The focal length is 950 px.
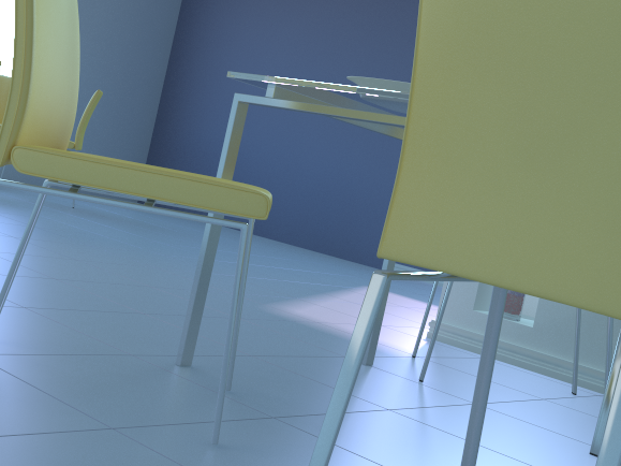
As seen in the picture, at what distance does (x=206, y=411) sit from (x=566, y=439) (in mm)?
845

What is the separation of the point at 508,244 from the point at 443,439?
0.76 metres

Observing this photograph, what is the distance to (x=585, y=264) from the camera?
1.06m

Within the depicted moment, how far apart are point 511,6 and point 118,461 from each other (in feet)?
2.47

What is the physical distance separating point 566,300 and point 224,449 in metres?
0.59

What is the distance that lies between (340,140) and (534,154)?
527 centimetres

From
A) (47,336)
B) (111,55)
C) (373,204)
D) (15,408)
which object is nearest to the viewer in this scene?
(15,408)

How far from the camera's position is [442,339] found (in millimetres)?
3150

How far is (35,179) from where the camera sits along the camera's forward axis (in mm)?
6826

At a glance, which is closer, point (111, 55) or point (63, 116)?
point (63, 116)

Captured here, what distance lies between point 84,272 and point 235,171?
4031 mm

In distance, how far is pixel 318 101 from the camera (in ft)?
6.30

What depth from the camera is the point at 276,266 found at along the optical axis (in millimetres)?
4596

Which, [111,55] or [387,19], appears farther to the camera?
[111,55]

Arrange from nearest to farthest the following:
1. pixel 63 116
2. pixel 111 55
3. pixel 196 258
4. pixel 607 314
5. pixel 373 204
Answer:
pixel 607 314, pixel 63 116, pixel 196 258, pixel 373 204, pixel 111 55

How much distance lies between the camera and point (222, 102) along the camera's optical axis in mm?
7087

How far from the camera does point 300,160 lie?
21.5 ft

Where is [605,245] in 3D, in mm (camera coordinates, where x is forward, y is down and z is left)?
(1052, 13, -325)

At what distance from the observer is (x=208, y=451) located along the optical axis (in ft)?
4.53

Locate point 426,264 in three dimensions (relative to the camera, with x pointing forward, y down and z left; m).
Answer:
(1.18, 0.04, -0.14)

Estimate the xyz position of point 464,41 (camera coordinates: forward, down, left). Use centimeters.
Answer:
(114, -23, -19)

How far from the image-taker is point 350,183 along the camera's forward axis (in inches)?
246

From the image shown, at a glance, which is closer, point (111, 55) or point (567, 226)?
point (567, 226)
